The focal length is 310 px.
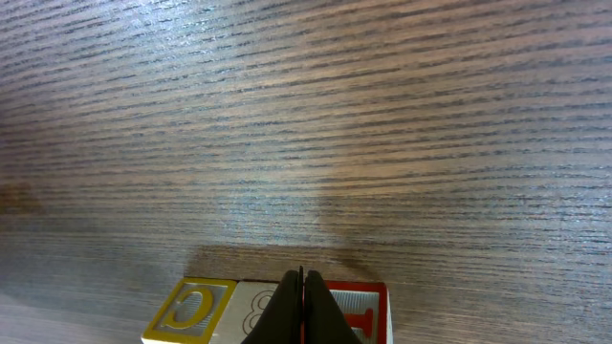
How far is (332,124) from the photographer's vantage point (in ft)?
0.279

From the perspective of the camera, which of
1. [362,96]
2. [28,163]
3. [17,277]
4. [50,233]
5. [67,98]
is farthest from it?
[17,277]

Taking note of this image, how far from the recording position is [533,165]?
0.078 m

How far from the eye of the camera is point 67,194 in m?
0.128

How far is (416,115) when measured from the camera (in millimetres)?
78

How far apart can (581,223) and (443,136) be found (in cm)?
4.5

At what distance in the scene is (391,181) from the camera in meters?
0.089

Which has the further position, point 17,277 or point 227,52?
point 17,277

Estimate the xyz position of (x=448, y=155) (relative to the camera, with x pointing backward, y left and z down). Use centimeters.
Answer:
(-8.2, -3.8, -0.4)

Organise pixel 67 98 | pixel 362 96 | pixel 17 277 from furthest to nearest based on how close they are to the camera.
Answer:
1. pixel 17 277
2. pixel 67 98
3. pixel 362 96

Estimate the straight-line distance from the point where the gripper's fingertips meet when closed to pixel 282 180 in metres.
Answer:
0.033

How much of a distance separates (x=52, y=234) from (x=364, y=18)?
6.55 inches

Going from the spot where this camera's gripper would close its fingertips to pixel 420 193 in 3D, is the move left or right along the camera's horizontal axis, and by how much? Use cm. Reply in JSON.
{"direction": "right", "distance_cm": 3.4}

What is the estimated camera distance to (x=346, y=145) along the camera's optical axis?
8.7cm

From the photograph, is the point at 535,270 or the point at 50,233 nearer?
the point at 535,270

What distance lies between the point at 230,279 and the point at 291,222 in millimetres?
46

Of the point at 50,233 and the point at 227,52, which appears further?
the point at 50,233

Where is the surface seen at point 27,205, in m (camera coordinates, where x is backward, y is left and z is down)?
(-0.139, 0.125, 0.016)

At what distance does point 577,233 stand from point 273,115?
0.089 m

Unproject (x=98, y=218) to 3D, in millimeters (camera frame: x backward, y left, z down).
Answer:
(-131, 87, 20)

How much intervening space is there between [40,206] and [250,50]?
0.127m

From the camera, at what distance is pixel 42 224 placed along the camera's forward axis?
0.144m

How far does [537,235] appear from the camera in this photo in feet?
0.286

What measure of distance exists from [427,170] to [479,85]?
0.025 meters

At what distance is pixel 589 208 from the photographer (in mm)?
80

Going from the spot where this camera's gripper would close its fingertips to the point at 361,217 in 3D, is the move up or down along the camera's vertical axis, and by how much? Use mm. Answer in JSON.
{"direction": "up", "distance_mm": 20}

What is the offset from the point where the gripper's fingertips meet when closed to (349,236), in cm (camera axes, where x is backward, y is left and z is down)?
(-0.9, -1.6, -1.3)
